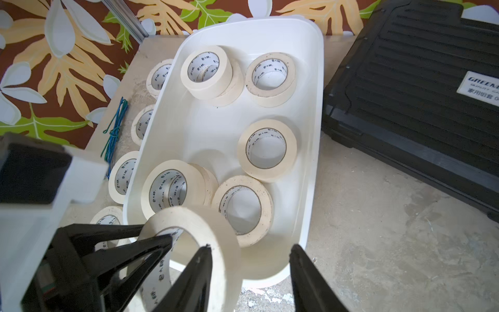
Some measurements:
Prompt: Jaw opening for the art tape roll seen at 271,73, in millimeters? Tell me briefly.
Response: The real width of the art tape roll seen at 271,73 is roughly 110 mm.

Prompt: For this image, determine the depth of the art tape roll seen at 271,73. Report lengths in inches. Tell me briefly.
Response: From the lens, the art tape roll seen at 271,73 is about 17.1 in away.

